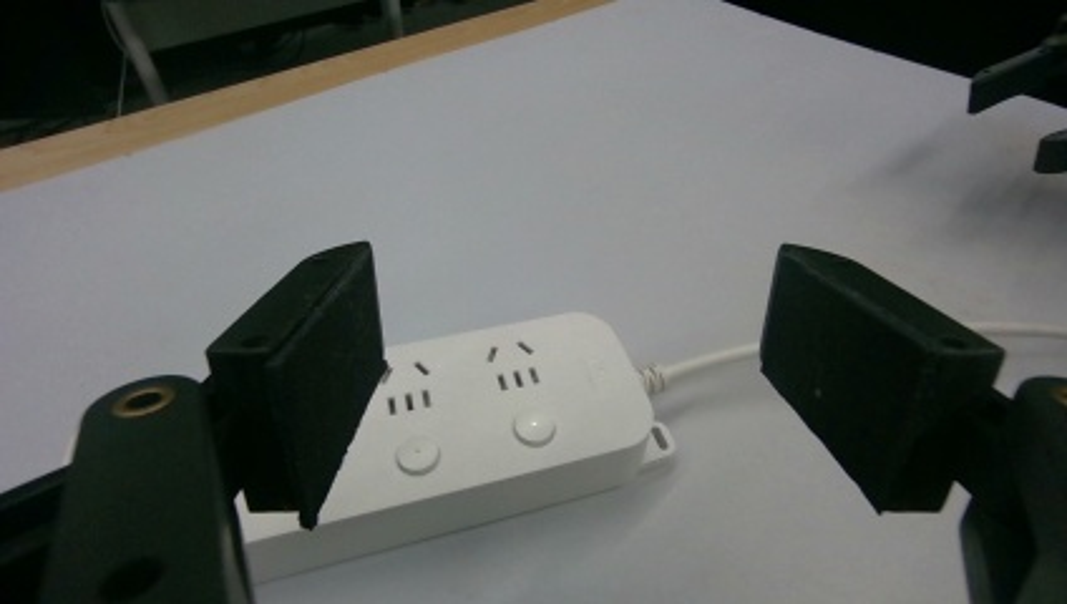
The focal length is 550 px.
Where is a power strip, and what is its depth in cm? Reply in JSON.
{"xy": [509, 426], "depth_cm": 20.0}
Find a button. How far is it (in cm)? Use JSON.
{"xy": [421, 451], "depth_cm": 18.9}
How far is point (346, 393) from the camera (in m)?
0.09
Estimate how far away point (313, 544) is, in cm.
18.0
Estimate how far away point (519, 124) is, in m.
0.42
